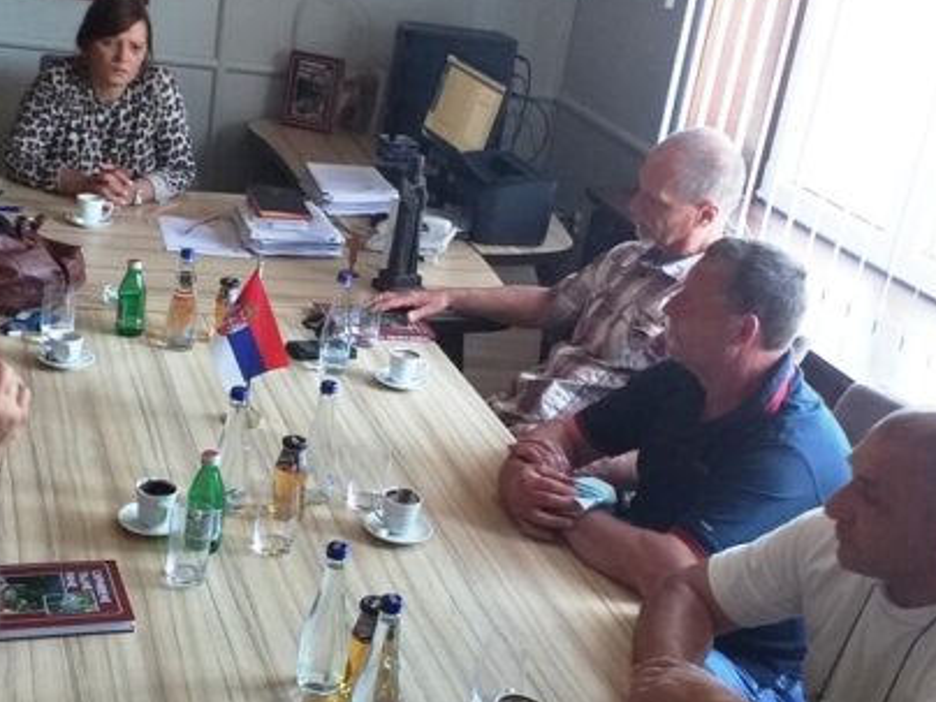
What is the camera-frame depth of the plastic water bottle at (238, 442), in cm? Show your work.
Edge pixels: (240, 385), (233, 513)
Actual span parallel to the image plane ≈ 20.3 cm
Apparent span = √((240 − 233)² + (513 − 385)²) = 128 px
Focal length ≈ 1440 px
Depth = focal length × actual span / apparent span = 1440 × 20.3 / 128 = 228.4 cm
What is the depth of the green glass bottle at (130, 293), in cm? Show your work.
Edge pixels: (133, 259), (129, 338)
Actual span parallel to the image plane ≈ 16.4 cm
Apparent span = √((133 − 129)² + (338 − 259)²) = 79 px
Depth = focal length × actual span / apparent span = 1440 × 16.4 / 79 = 298.9 cm
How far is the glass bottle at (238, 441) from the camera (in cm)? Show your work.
Edge pixels: (240, 385), (233, 514)
Actual span parallel to the image plane ≈ 20.4 cm
Apparent span = √((240 − 233)² + (514 − 385)²) = 129 px
Depth = focal length × actual span / apparent span = 1440 × 20.4 / 129 = 227.7 cm
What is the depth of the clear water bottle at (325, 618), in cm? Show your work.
Edge pixels: (335, 539), (315, 697)
Actual span parallel to the image plane ≈ 20.7 cm
Apparent span = √((335 − 315)² + (697 − 539)²) = 159 px
Depth = focal length × actual span / apparent span = 1440 × 20.7 / 159 = 187.5 cm
